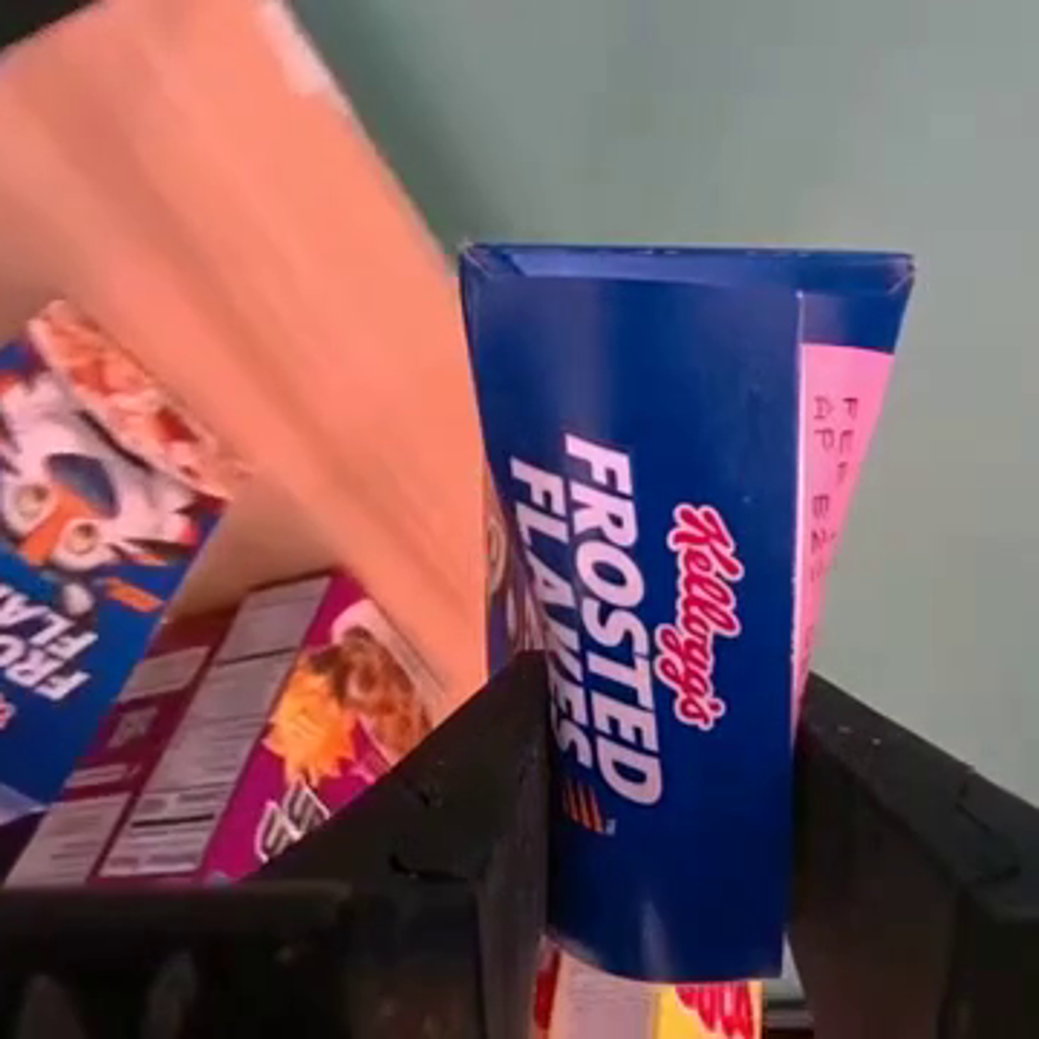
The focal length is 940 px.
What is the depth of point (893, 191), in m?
0.243
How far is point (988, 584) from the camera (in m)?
0.332
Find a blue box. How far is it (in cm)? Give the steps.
Position in the image: (653, 694)
Edge pixels: (670, 983), (687, 250)
Size in pixels = √((687 - 670)² + (983 - 250)²) = 733 px
Real size ≈ 6.6 cm
Distance from the camera = focal length × real size / size in pixels = 940 × 6.6 / 733 = 8.5 cm
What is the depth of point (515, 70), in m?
0.241
